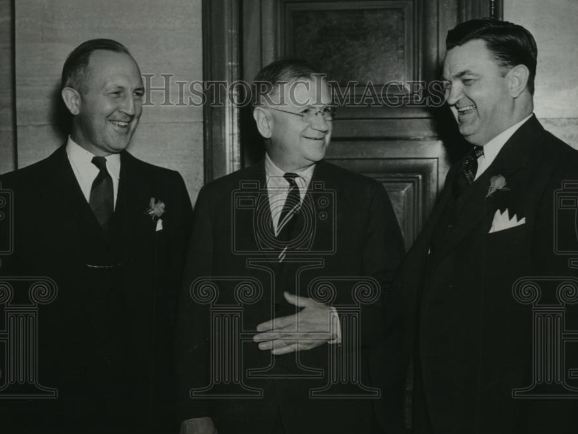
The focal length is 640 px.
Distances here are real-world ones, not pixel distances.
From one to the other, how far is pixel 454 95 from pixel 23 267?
1544 millimetres

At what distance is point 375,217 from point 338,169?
0.67 feet

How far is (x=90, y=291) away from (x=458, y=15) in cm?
155

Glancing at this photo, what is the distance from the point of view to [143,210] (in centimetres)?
218

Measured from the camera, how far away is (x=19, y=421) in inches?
86.1

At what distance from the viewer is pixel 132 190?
2188 mm

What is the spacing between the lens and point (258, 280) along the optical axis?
207cm

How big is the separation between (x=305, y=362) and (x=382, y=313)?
0.30 meters

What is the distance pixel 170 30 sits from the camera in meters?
2.24

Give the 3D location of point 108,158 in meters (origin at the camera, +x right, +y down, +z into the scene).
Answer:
(-0.62, -0.20, 2.18)

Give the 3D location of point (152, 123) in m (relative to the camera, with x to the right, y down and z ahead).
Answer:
(-0.47, -0.33, 2.22)

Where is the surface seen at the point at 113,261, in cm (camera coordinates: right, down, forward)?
(-59, 15, 216)

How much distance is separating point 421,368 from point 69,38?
1.63 meters

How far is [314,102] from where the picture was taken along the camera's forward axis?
2.04 m

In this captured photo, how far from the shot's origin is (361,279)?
2.06 meters

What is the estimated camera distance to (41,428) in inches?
85.8

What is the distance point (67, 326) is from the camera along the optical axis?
7.12 feet

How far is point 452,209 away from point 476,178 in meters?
0.12
